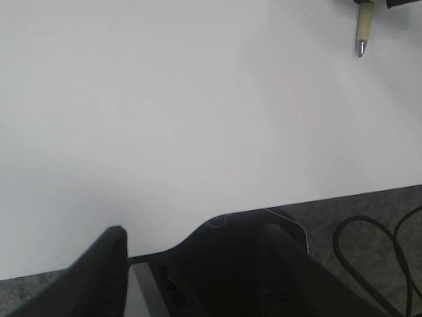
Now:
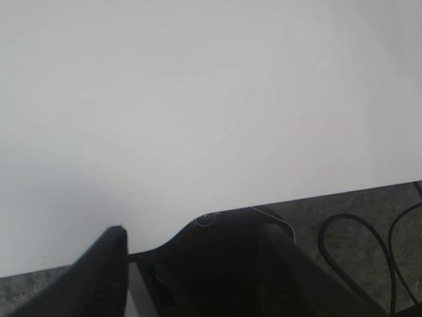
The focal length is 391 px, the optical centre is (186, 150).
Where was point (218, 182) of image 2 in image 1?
[231, 183]
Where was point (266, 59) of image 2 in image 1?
[279, 59]
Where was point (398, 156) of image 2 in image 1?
[414, 156]
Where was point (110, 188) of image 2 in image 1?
[122, 189]
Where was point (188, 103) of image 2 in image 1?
[200, 104]
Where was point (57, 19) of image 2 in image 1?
[70, 21]
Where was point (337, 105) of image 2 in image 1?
[351, 105]
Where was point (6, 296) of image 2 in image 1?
[20, 295]
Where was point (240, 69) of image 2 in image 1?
[252, 69]
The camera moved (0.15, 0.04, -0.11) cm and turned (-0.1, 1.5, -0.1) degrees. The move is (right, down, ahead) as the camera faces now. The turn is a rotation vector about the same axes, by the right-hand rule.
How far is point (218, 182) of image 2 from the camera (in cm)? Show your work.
Match in image 1: (231, 183)
Lens distortion: small
Without the rotation = (231, 183) rotated by (0.1, -1.5, 0.1) degrees = (221, 182)
Disparity in x = 221 − 218 = 3 px, too small to triangulate
Depth by eye ≈ 36.8 cm
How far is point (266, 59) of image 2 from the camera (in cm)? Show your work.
Match in image 1: (279, 59)
Lens distortion: small
Without the rotation = (279, 59) rotated by (0.1, -1.5, 0.1) degrees = (268, 59)
Disparity in x = 268 − 266 = 2 px, too small to triangulate
Depth by eye ≈ 37.8 cm
